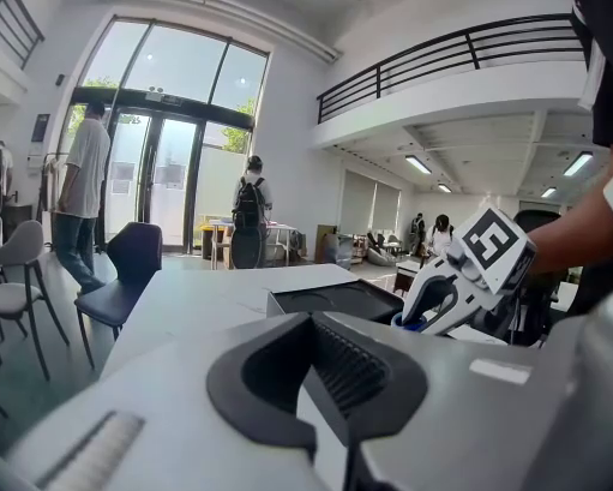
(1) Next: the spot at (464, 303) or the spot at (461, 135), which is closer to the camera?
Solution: the spot at (464, 303)
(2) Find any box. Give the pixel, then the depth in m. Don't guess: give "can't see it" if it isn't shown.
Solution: (334, 300), 0.34 meters
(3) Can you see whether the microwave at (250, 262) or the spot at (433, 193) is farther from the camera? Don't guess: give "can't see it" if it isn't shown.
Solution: can't see it
